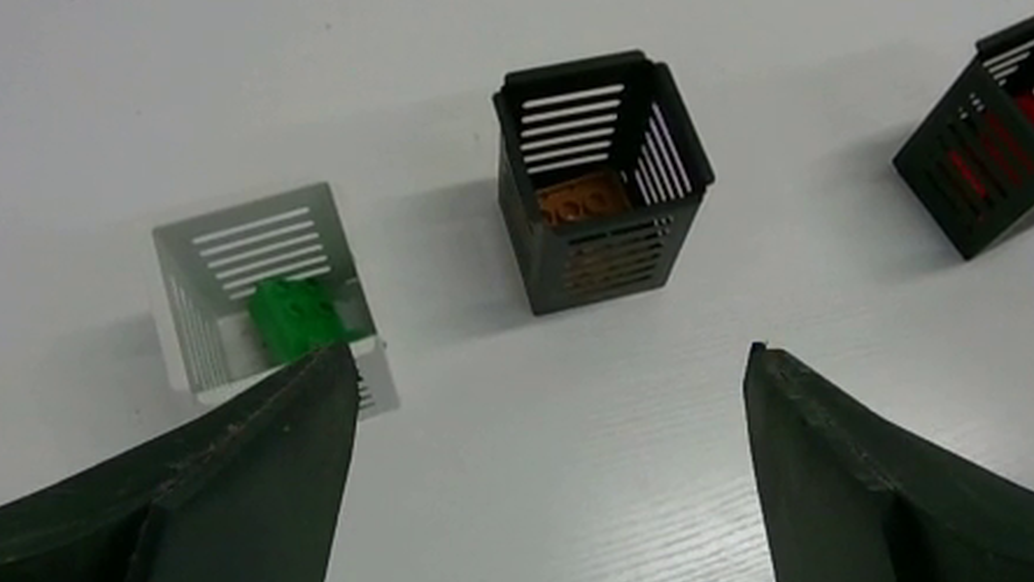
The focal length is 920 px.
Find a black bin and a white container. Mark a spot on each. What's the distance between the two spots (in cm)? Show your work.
Black bin: pixel (604, 171), depth ≈ 51.3 cm
White container: pixel (215, 254), depth ≈ 40.7 cm
Gap in the image plane ≈ 18.2 cm
Depth gap = 51.3 - 40.7 = 10.6 cm
Distance = √(gap in the image plane² + depth gap²) = √(18.2² + 10.6²) = 21.1 cm
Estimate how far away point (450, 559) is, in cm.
42.7
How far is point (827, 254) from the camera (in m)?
0.52
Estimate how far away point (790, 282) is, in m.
0.51
